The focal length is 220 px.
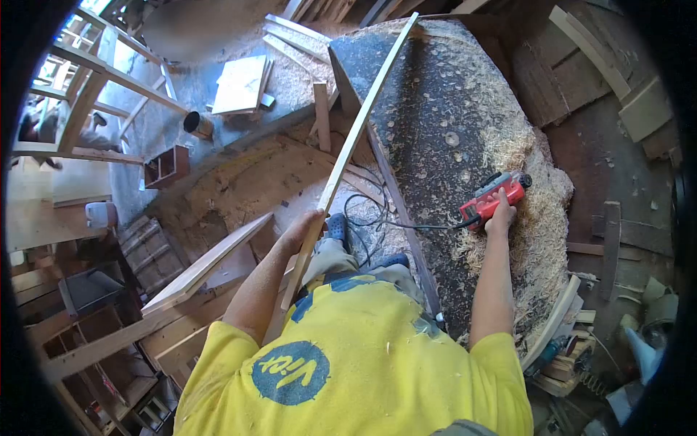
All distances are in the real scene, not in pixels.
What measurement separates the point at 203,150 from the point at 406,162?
117.0 cm

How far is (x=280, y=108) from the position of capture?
3.454ft

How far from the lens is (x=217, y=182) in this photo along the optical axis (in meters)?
1.354

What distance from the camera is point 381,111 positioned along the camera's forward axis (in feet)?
2.084

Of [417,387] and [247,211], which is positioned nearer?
[417,387]

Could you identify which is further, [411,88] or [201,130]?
[201,130]

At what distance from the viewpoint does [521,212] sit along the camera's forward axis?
57.3 centimetres

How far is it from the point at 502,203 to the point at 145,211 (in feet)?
6.680

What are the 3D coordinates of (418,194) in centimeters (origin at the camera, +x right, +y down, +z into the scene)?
(20.3, -7.1, 62.8)

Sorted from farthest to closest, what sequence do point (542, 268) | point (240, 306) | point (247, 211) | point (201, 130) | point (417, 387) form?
point (247, 211) > point (201, 130) > point (542, 268) > point (240, 306) > point (417, 387)

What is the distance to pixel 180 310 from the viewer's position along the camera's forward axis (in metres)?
0.456

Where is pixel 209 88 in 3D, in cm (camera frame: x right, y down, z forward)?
(-88.6, -83.2, 103.4)

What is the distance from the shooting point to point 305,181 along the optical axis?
1392mm

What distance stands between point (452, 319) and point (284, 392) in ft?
2.106

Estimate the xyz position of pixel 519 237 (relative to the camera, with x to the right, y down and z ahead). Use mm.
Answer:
(567, 61, 579)

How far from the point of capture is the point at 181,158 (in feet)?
3.434

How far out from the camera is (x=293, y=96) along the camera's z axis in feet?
3.413

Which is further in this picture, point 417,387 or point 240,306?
point 240,306

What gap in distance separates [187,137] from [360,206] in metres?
1.166

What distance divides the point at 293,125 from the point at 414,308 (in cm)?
123.9

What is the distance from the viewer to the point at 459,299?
0.613 metres

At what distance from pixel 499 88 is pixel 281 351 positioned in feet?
3.250

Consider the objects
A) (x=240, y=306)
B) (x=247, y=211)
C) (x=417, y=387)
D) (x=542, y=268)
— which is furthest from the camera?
(x=247, y=211)
